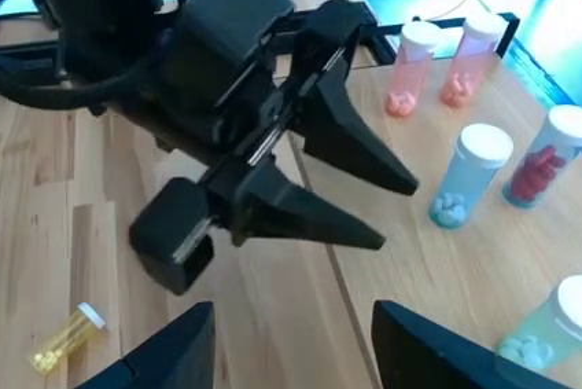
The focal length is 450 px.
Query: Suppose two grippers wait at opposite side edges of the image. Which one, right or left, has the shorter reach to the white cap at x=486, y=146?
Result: Right
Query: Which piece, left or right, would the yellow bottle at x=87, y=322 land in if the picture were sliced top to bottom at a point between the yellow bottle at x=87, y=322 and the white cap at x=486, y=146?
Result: Left
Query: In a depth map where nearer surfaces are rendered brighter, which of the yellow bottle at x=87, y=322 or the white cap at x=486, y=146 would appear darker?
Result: The yellow bottle
